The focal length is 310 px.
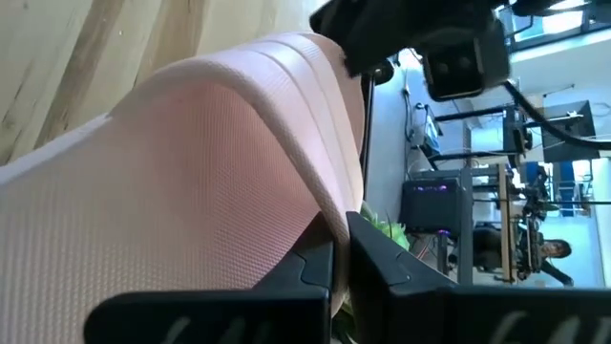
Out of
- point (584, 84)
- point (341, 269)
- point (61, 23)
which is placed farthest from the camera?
point (584, 84)

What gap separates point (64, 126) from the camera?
217 mm

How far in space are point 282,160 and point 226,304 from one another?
120 mm

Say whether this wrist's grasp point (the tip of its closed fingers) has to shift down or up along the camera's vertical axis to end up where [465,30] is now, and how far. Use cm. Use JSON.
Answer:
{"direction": "up", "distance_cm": 10.5}

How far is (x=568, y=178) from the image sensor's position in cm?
345.6

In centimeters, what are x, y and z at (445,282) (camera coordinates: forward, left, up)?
(6.2, -2.7, -2.2)

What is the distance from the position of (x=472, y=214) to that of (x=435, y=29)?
2995 mm

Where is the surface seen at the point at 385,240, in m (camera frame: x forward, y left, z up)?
(0.082, -0.020, -0.018)

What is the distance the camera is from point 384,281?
61 millimetres

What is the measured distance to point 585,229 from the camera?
3.39m

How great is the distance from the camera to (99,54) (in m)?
0.24

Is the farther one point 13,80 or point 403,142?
point 403,142

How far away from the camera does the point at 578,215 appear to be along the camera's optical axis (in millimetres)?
3457

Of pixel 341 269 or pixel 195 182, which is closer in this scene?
pixel 341 269

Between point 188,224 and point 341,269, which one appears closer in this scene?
point 341,269

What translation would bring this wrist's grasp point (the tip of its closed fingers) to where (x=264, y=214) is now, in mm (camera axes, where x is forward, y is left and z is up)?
(42, 33, -2)

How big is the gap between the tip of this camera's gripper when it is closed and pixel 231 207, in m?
0.06

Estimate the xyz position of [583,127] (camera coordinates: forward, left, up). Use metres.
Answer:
(2.616, -2.328, 0.382)

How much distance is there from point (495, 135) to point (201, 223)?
3803 mm

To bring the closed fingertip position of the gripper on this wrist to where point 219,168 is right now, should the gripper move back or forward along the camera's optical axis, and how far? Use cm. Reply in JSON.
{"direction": "forward", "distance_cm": 4.1}

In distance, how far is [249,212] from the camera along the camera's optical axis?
15.0cm

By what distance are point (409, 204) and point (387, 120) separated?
87.5cm

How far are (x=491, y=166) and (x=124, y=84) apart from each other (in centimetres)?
328.8

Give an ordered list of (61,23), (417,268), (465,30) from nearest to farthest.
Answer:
(417,268)
(465,30)
(61,23)

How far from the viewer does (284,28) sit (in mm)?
424

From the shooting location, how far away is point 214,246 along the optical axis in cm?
14.1

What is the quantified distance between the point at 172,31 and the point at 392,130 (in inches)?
119.04
